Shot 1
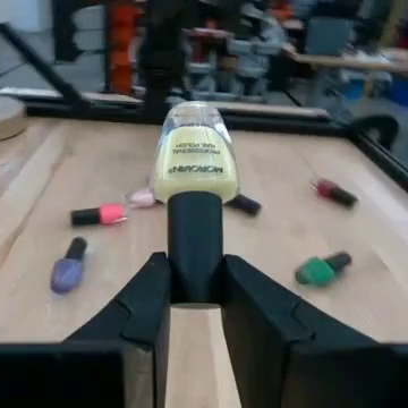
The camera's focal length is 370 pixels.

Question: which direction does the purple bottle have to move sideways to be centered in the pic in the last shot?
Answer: right

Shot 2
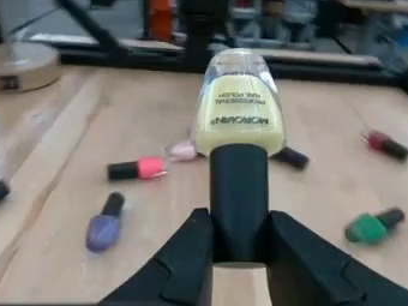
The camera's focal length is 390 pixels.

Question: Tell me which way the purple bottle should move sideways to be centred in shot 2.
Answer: right

